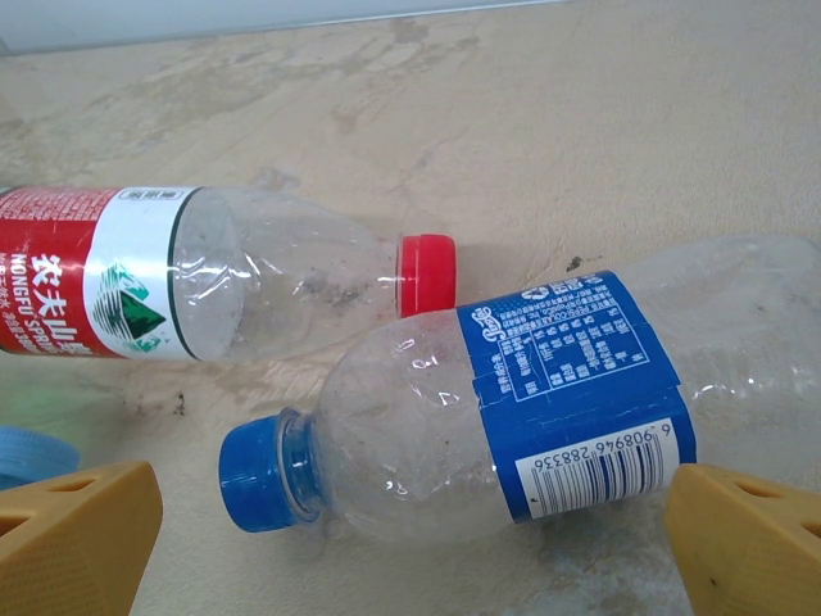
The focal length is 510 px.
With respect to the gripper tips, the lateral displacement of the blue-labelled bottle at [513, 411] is 22 mm to the right.
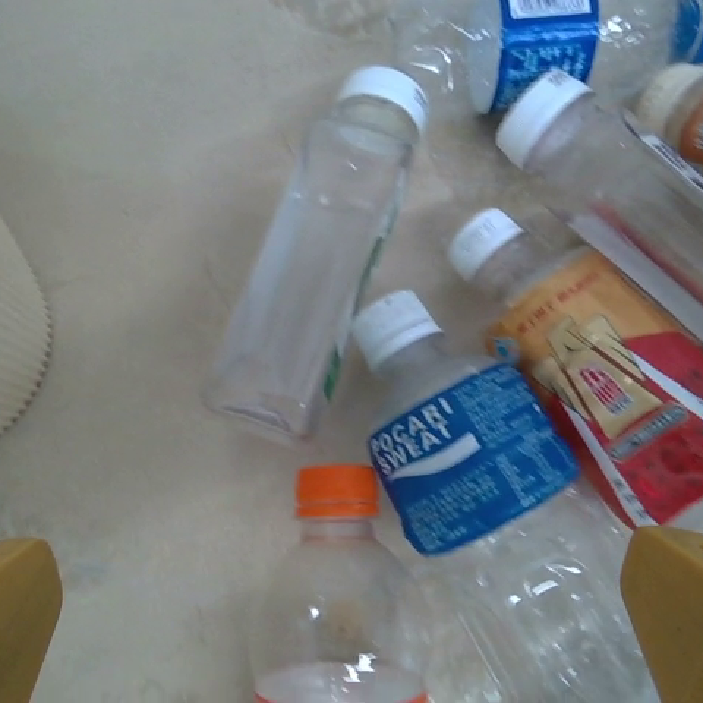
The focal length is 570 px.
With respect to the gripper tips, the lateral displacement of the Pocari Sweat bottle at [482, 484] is 46 mm to the right.
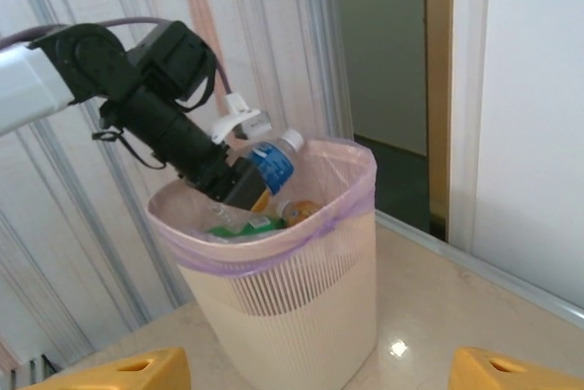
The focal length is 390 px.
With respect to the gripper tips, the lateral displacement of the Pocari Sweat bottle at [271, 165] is 65 mm to the left.
